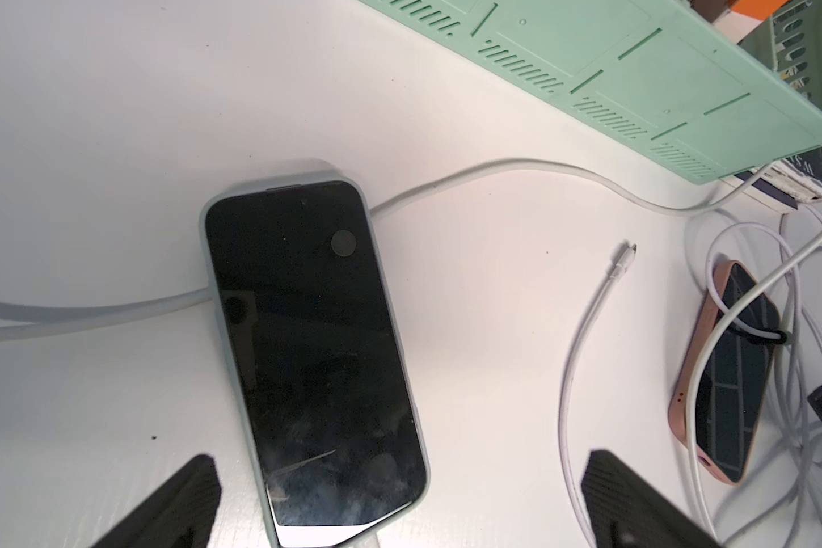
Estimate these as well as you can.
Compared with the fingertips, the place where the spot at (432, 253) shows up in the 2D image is higher.
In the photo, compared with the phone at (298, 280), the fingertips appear lower.
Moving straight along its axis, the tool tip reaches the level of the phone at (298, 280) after 77 mm.
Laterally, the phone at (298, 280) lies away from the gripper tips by 45 mm to the left.
